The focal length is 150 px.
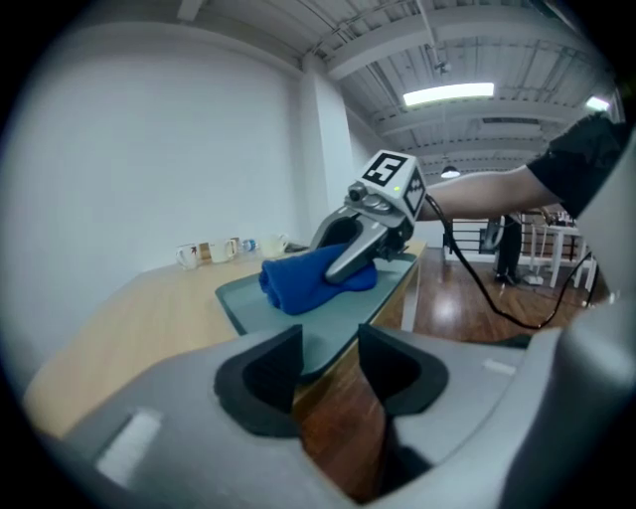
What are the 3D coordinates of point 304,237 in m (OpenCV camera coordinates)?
(-0.160, -0.137, 1.354)

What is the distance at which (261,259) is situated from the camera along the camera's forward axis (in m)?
0.506

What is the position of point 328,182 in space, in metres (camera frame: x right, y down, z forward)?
(0.053, -0.585, 1.189)

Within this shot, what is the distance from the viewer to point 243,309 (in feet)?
0.583

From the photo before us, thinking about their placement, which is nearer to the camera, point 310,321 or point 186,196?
point 310,321

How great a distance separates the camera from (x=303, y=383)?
92 mm

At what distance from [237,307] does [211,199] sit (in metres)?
0.917

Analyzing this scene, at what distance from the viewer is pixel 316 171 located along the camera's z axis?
1.204 metres

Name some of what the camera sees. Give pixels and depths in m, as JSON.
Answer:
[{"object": "cloth", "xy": [297, 279], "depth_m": 0.157}]

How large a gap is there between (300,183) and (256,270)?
1.124 m

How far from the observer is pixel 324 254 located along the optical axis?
18.0cm

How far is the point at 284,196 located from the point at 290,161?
33.1 cm

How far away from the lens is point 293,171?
1.206 m

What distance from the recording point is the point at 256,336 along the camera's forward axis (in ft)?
0.244

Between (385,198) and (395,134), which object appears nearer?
(385,198)

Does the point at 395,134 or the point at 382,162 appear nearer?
the point at 382,162

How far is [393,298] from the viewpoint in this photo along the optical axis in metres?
0.186

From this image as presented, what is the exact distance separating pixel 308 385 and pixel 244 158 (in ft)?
4.032
